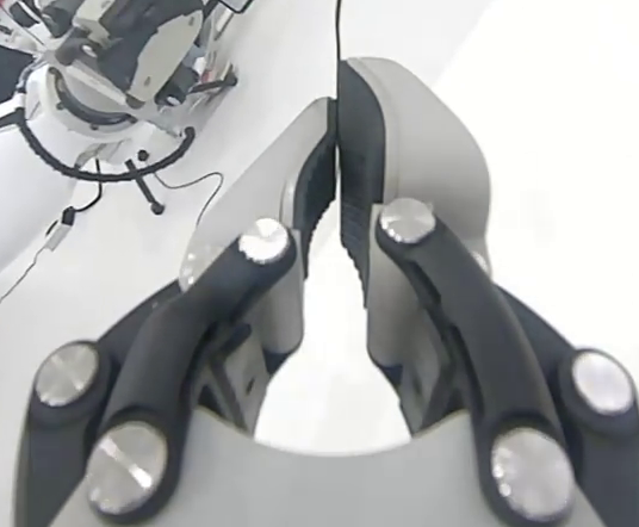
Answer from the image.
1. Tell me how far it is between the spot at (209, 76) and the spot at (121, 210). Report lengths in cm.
roughly 88 centimetres
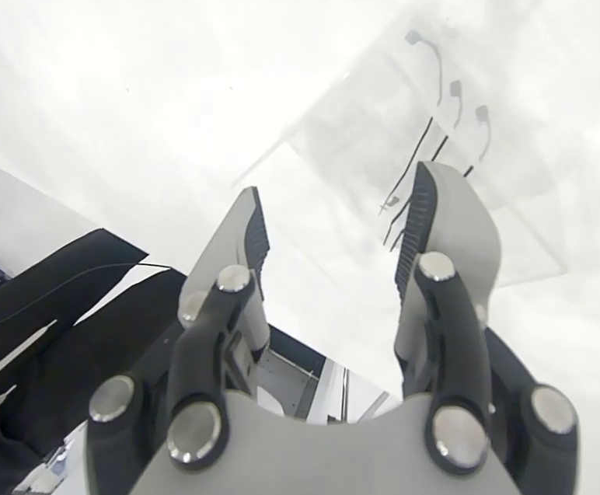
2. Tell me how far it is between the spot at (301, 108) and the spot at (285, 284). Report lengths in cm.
roughly 16 centimetres
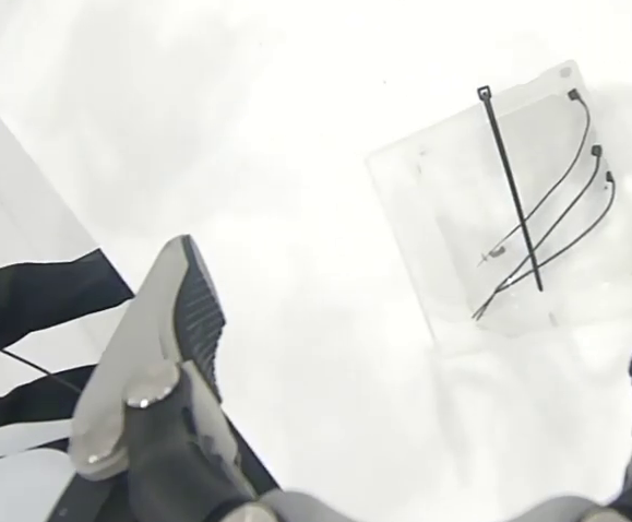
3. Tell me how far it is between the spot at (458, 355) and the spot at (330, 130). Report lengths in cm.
roughly 13 centimetres
